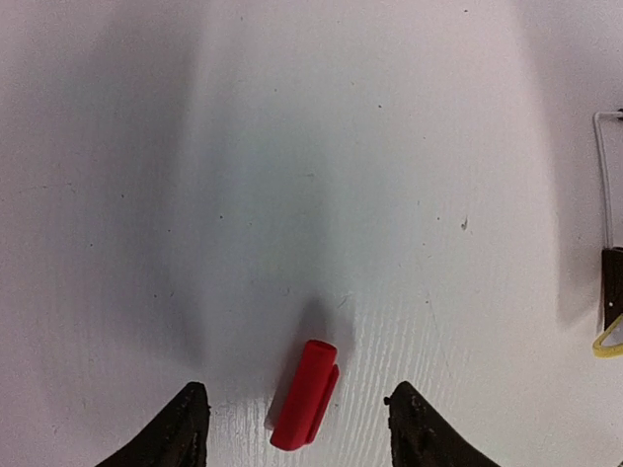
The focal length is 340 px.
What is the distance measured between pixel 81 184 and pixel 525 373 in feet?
0.755

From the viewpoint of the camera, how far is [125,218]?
95mm

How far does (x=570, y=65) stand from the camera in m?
0.168

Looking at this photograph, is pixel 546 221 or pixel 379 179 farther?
pixel 546 221

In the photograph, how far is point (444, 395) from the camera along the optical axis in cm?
13.6

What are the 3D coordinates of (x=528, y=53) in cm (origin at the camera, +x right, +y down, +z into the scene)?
(13.0, -10.6, 15.2)

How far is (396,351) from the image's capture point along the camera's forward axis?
0.126 meters

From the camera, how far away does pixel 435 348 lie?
13.3cm

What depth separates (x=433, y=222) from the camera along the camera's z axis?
0.130 m

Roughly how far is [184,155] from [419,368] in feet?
0.404

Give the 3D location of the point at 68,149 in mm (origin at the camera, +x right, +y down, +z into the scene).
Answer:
(-80, -27, 88)

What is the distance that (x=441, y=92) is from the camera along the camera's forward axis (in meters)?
0.130

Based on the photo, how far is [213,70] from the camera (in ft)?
0.334

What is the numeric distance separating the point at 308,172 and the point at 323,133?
0.049 feet

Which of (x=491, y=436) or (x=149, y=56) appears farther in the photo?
(x=491, y=436)

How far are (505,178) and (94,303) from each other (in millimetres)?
179

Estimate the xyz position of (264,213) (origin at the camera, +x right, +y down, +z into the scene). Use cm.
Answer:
(-1.5, -0.6, 10.9)

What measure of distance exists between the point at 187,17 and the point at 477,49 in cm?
13.5

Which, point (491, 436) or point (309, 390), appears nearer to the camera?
point (309, 390)

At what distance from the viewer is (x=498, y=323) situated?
0.474 ft

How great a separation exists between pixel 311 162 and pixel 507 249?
0.346ft
